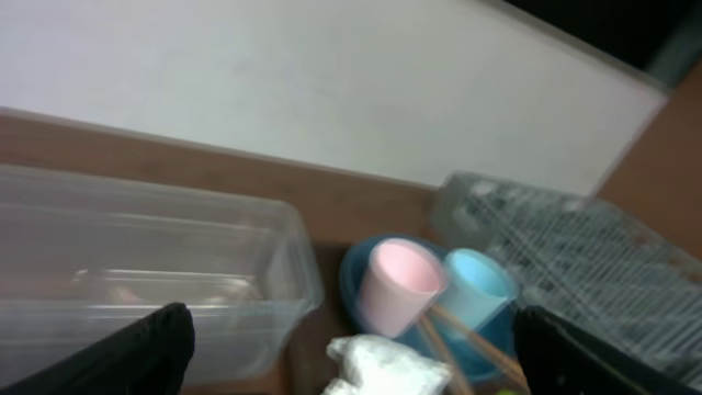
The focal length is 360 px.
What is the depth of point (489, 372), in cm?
32.5
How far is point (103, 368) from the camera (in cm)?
6.3
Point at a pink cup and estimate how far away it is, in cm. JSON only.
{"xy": [391, 295], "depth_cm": 33.0}
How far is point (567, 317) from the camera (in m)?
0.413
